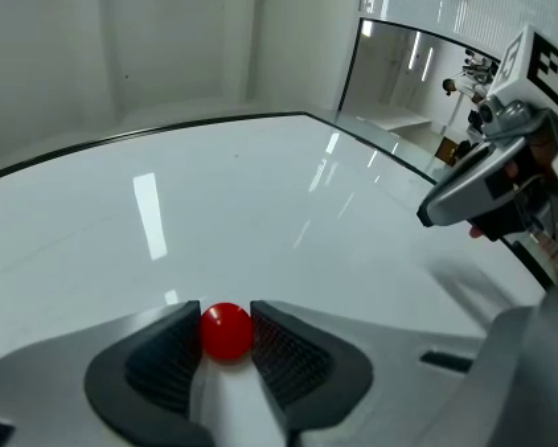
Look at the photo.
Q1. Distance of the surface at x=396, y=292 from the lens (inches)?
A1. 6.2 inches

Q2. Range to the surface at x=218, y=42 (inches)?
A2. 58.7 inches

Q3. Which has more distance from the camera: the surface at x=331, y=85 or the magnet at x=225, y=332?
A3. The surface at x=331, y=85

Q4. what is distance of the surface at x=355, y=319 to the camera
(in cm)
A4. 14.0 centimeters

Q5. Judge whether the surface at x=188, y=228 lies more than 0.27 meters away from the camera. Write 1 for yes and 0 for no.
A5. 0

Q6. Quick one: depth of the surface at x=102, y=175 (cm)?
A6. 15.9 centimeters

